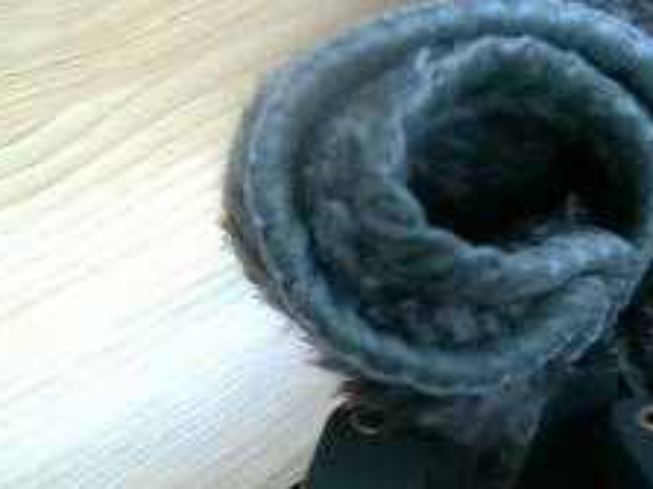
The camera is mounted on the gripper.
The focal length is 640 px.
Using depth, how far is the spot at (60, 270) from the spot at (92, 188) in millimetres?
That's roughly 24 mm.
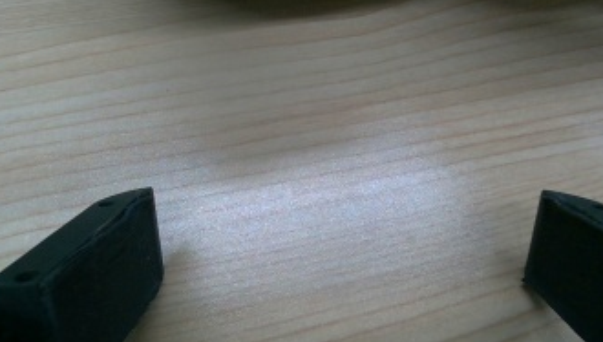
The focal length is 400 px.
Using depth, how far is the spot at (181, 275) from the spot at (380, 333) in millimetres?
That's roughly 50 mm.
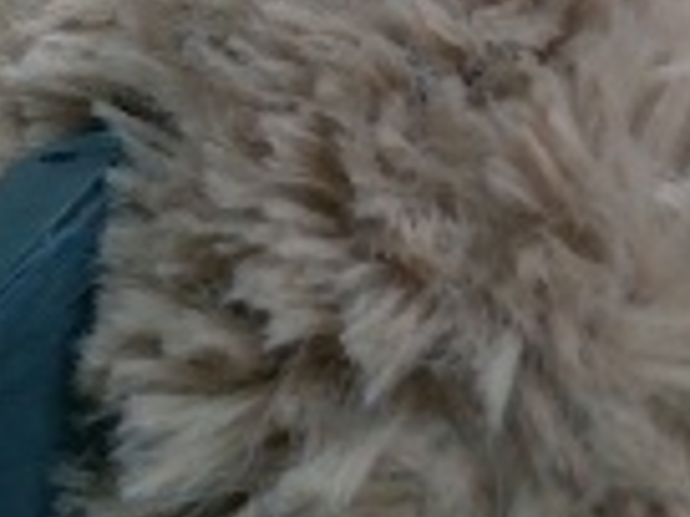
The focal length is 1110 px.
Using depth, how far is the spot at (210, 124) from the spot at (124, 271) in millimetres?
That's roughly 12 mm.
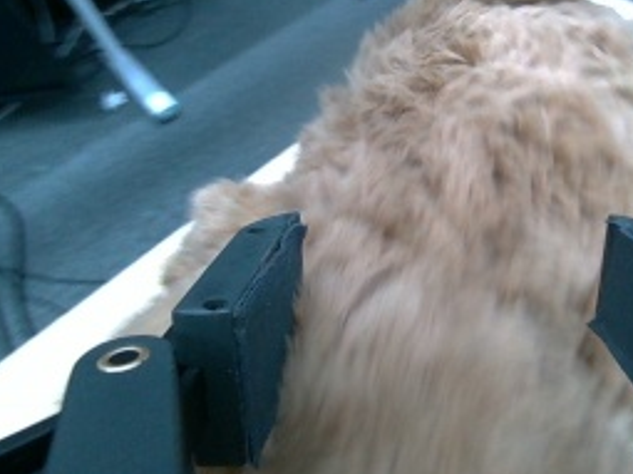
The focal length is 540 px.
Using depth, how far is the spot at (45, 115) from the spot at (60, 38) in millimetres?
That's roughly 268 mm.
